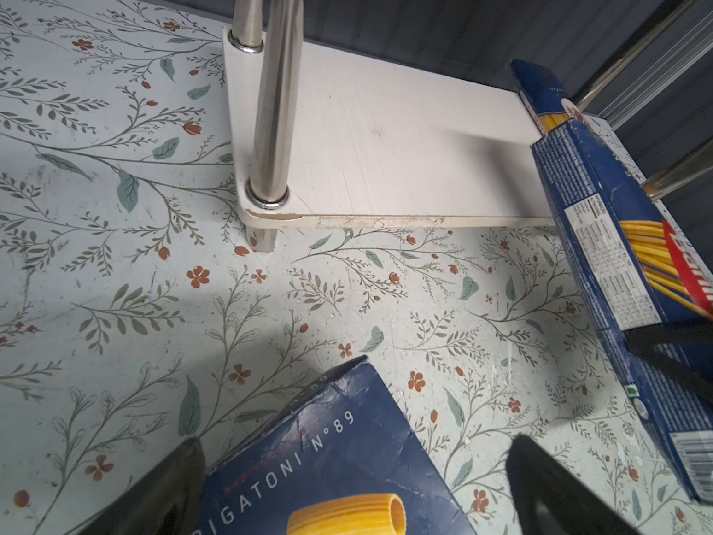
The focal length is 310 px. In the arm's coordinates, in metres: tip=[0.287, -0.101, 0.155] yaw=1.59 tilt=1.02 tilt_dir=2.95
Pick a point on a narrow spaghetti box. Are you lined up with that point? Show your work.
Narrow spaghetti box: at (636, 263)
Going straight down, the gripper lands at: (305, 462)
Gap right in the picture ≈ 0.223 m
Gap up in the picture ≈ 0.116 m
Picture right, in the arm's axes = (cos(yaw), sin(yaw)) = (cos(1.59), sin(1.59)) = (-0.019, 1.000)
Picture up, in the arm's axes = (-sin(yaw), cos(yaw)) = (-1.000, -0.019)
Move = gap right × picture right + gap up × picture up = 0.223 × (-0.019, 1.000) + 0.116 × (-1.000, -0.019) = (-0.120, 0.221) m
Target = tip + move = (0.287, -0.101) + (-0.120, 0.221) = (0.167, 0.120) m
Length of the move = √((-0.120)² + 0.221²) = 0.251 m
Lined up (within 0.02 m)? 0.251 ≥ 0.02, so no
